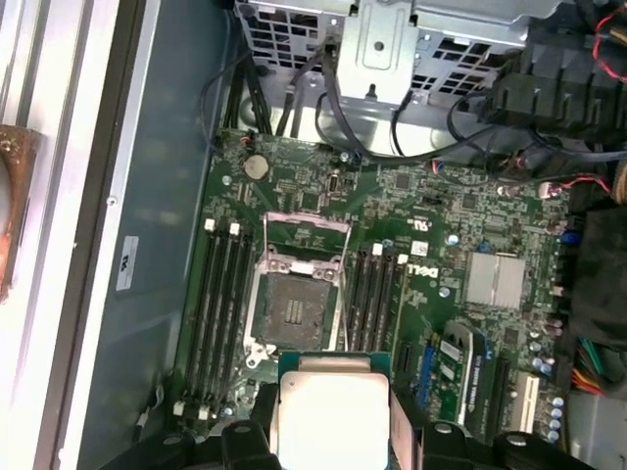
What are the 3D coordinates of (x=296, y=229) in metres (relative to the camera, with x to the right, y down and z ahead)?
(-0.013, -0.009, 0.327)

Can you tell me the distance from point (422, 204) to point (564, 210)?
0.122 metres

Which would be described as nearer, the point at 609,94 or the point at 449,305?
the point at 609,94

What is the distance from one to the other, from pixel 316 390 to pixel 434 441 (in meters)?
0.055

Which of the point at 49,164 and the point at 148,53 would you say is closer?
the point at 148,53

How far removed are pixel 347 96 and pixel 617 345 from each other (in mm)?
243

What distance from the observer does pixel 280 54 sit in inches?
12.49

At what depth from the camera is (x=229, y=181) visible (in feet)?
1.074

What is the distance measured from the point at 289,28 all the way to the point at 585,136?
0.225 meters

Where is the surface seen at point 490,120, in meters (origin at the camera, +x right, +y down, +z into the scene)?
(0.128, -0.086, 0.277)

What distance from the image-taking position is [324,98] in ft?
1.131

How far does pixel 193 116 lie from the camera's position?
277 mm

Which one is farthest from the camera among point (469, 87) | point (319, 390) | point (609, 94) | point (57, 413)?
point (469, 87)

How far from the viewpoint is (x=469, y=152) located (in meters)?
0.342

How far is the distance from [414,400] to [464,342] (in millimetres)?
148

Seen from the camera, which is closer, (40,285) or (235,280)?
(235,280)

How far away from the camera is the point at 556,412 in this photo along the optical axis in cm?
31.6

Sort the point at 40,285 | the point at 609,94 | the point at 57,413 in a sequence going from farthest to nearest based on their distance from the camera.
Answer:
the point at 40,285, the point at 609,94, the point at 57,413

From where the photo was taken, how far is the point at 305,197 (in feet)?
1.076

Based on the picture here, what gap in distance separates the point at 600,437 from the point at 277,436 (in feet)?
0.903

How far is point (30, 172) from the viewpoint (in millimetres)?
347

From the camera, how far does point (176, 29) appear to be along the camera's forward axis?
21.7 centimetres

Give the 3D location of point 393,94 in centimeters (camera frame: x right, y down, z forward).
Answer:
(5.2, -9.4, 24.8)
